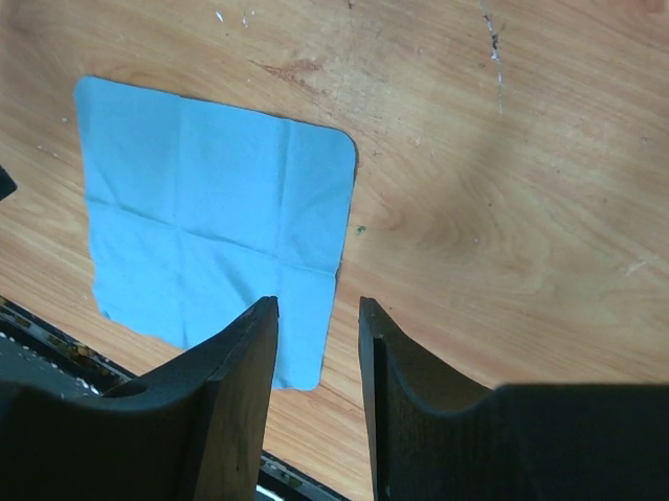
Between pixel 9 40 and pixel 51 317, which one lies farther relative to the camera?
pixel 51 317

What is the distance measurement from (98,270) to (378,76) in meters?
0.185

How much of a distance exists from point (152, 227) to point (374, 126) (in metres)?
0.123

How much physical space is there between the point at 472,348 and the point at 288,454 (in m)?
0.131

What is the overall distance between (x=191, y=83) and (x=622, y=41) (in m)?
0.154

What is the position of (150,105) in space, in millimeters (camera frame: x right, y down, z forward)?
(-80, -63, 195)

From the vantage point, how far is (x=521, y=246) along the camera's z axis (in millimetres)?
166

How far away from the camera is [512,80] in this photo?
145mm

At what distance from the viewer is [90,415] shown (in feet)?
0.139

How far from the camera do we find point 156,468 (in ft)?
0.181

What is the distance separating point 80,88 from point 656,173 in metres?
0.233

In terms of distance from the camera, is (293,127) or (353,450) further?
(353,450)

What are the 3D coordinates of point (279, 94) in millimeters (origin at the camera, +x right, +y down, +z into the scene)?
(-21, -60, 174)

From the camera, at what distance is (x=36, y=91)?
21.3 cm

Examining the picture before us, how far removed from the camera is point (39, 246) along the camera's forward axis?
0.257m

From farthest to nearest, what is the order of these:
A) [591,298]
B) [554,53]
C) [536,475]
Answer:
[591,298]
[554,53]
[536,475]

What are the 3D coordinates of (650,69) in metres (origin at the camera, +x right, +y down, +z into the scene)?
(0.094, -0.054, 0.132)

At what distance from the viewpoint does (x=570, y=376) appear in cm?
18.0

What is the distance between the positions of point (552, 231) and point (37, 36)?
9.18 inches

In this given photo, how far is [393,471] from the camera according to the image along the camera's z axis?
70 mm

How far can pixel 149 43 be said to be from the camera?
0.601ft

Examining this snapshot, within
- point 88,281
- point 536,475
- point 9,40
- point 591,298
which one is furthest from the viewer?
point 88,281

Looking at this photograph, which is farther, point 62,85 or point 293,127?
point 62,85
